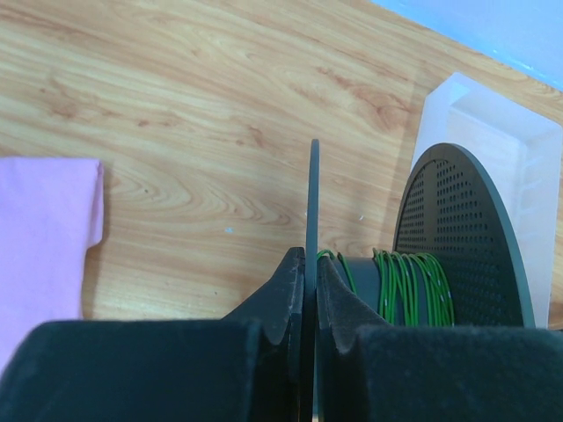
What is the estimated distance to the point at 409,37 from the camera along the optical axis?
0.50m

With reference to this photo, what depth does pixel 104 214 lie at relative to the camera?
361 mm

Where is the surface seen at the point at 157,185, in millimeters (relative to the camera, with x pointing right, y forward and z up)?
(-119, 378, 24)

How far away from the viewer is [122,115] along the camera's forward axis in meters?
0.39

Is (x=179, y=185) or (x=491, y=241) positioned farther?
(x=179, y=185)

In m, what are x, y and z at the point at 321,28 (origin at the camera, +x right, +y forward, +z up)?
(0.050, 0.467, 0.226)

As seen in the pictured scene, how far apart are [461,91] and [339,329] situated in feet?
1.53

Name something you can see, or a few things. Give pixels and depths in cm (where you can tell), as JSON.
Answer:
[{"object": "clear plastic tub", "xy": [496, 132]}, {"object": "dark grey spool", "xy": [461, 236], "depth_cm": 15.0}, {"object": "cables", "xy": [409, 286]}]

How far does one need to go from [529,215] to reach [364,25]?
0.32 m

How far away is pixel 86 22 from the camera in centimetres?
39.9

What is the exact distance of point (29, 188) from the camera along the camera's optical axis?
317 mm

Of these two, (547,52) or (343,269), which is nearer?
(343,269)

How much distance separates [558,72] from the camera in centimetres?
52.9

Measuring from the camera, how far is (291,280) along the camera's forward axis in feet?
0.36

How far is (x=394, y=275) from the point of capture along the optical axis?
165 mm

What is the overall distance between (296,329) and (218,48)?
409 mm

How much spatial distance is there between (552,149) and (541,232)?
0.369 ft
